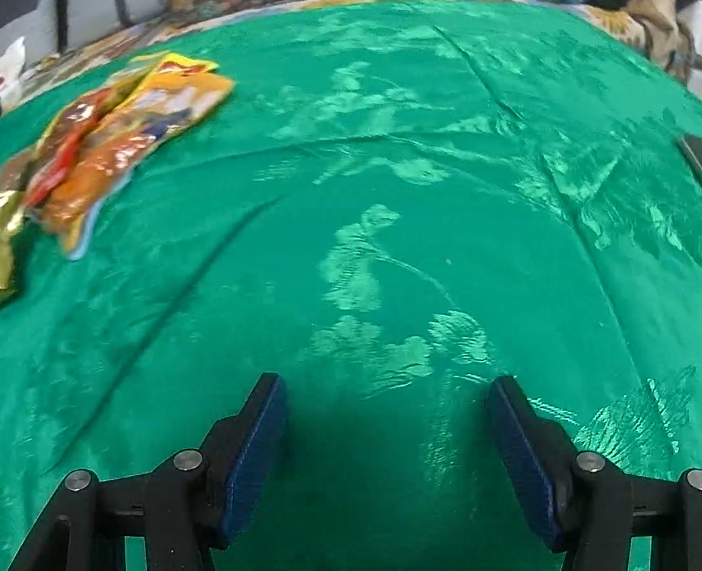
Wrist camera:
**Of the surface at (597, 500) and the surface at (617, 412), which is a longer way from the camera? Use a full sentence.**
For the surface at (597, 500) versus the surface at (617, 412), the deeper object is the surface at (617, 412).

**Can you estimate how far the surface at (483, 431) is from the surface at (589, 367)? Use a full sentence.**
The distance separating the surface at (589, 367) and the surface at (483, 431) is roughly 4.7 centimetres.

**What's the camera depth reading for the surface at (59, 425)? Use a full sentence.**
From where the picture was taken, the surface at (59, 425) is about 12.7 centimetres away.

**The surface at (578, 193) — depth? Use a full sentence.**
In camera coordinates, the surface at (578, 193) has a depth of 17.3 centimetres.

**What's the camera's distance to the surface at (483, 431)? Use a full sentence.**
The depth of the surface at (483, 431) is 11.4 centimetres.

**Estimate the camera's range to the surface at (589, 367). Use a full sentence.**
The distance between the lens and the surface at (589, 367) is 12.1 centimetres.

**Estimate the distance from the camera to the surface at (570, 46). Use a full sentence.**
From where the picture was taken, the surface at (570, 46) is about 30.9 centimetres away.

